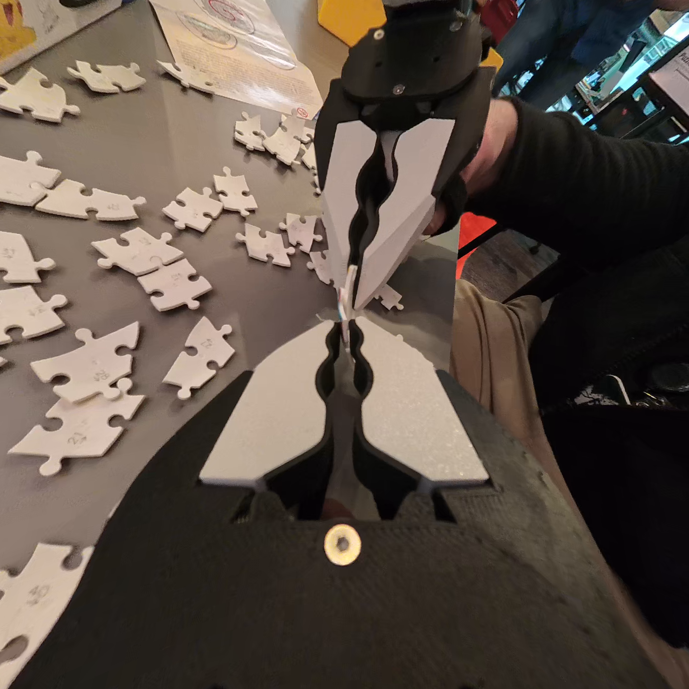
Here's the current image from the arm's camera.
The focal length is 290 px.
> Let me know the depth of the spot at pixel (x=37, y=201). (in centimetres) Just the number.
14.4
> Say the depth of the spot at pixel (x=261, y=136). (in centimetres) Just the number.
24.8
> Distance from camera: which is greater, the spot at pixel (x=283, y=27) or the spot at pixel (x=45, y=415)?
spot at pixel (x=283, y=27)
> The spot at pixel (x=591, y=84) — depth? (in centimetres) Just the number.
353.6
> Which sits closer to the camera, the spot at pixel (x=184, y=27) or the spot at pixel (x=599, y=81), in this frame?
spot at pixel (x=184, y=27)
